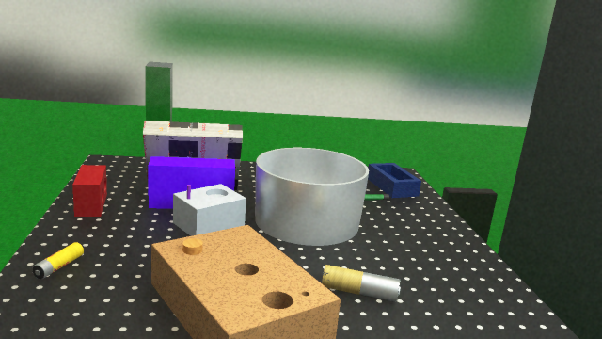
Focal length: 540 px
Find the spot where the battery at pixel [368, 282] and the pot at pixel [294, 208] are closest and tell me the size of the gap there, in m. 0.070 m
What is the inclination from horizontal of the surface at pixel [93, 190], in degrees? 90 deg
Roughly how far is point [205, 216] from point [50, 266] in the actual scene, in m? 0.158 m
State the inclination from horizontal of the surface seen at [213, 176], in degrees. 90 deg
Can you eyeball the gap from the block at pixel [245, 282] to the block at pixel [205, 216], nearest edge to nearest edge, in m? 0.063 m
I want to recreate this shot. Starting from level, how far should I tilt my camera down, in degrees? 19 deg
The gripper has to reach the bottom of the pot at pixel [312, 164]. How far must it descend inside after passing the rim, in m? 0.067 m
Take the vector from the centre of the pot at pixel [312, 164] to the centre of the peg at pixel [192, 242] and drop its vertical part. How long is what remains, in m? 0.199 m
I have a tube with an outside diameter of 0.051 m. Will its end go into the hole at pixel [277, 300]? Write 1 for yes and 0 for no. 0
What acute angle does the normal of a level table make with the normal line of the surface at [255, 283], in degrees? 0 deg
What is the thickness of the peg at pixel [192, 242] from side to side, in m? 0.017 m
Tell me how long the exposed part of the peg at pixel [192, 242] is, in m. 0.007 m
